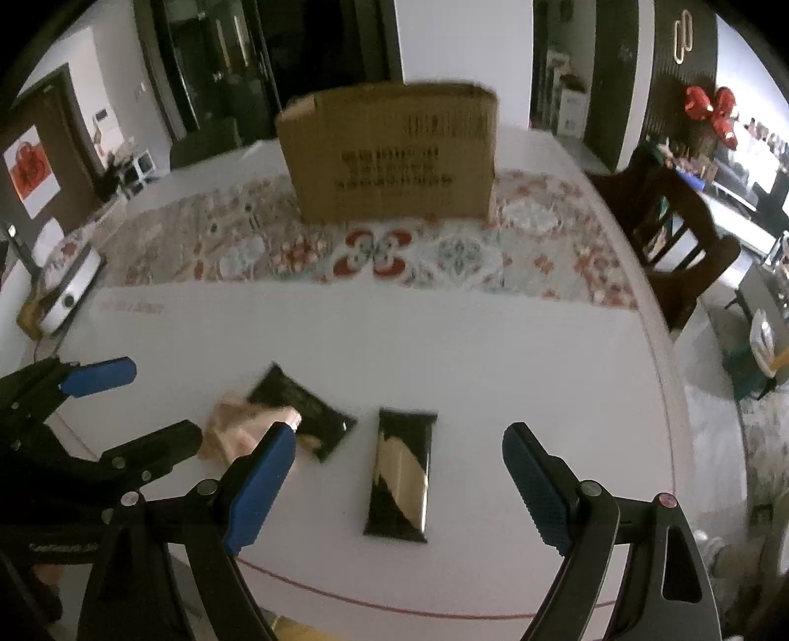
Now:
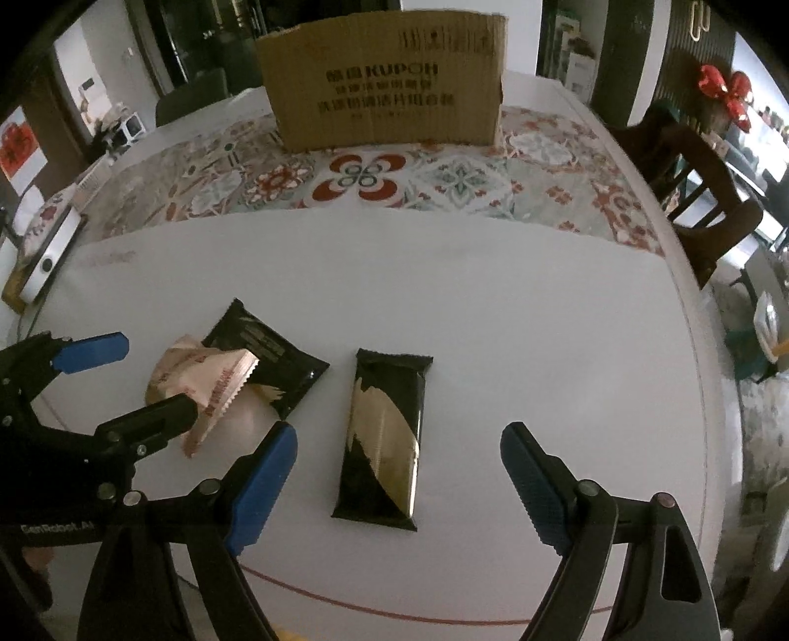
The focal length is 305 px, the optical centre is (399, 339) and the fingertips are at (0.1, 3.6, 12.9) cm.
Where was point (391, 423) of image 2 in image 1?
[407, 463]
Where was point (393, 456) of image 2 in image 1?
[409, 488]
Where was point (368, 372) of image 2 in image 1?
[388, 425]
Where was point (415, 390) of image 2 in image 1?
[424, 438]
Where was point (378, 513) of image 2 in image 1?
[398, 531]
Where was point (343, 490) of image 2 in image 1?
[371, 514]
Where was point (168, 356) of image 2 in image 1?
[221, 410]
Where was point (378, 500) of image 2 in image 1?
[398, 521]
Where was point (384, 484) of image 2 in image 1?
[402, 509]
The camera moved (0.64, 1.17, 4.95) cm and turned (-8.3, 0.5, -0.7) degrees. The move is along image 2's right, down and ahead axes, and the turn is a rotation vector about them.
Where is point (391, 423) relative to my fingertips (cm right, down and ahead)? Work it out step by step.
Same point in image 1: (407, 463)
Lens distortion: small
Corrected for the turn = (407, 463) rotated by (8.3, -0.5, 0.7) degrees = (403, 414)
Disparity in x = 403 - 391 = 12 px
Pixels from centre = 403 - 399 = 4 px
Depth = (focal length * move right - pixels from centre * move ahead) / disparity = (305 * 0.64 - 4 * 4.95) / 12 = (195.2 - 19.8) / 12 = 175.4 / 12 = 14.6 cm
Right of the camera = (x - centre x) * depth / focal length = (391 - 399) * 14.6 / 305 = -0.4 cm
Down from the camera = (y - centre y) * depth / focal length = (423 - 339) * 14.6 / 305 = 4.0 cm
From the fingertips = (right, down, depth) - fingertips = (-0.4, 4.0, 14.6) - (0.1, 3.6, 12.9) = (-0.5, 0.4, 1.7) cm
Would closing now pinch that exact spot? no
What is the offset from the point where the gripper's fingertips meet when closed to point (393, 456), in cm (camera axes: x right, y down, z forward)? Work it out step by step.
Same point in image 1: (409, 488)
Lens distortion: too large to triangulate
Estimated depth: about 13.1 cm
Right of the camera: about -0.3 cm
Down from the camera: about 5.3 cm
From the fingertips = (right, down, depth) - fingertips = (-0.3, 5.3, 13.1) - (0.1, 3.6, 12.9) = (-0.4, 1.7, 0.2) cm
Would closing now pinch that exact spot? maybe
